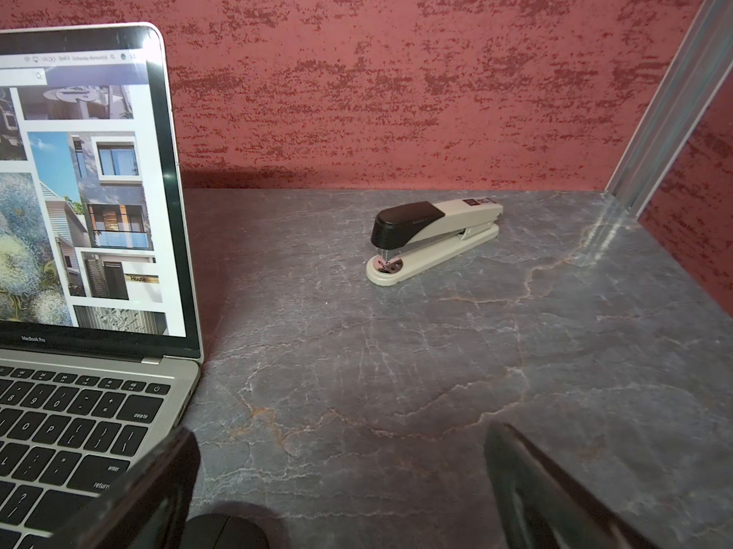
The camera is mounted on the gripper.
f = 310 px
(1) I want to know how far the corner post at pixel column 665, row 105 is from the camera.
(a) 621 millimetres
(b) 366 millimetres
Solution: b
(2) How far back from the lens is the spot at pixel column 115, row 514?
(a) 87 millimetres
(b) 60 millimetres
Solution: b
(3) Depth of the spot at pixel column 368, row 117 from the viewer?
(a) 394 millimetres
(b) 91 millimetres
(c) 821 millimetres
(d) 189 millimetres
Solution: a
(4) Which one is closer to the lens, the spot at pixel column 650, row 43 or the spot at pixel column 353, row 368, in this image?
(a) the spot at pixel column 353, row 368
(b) the spot at pixel column 650, row 43
Solution: a
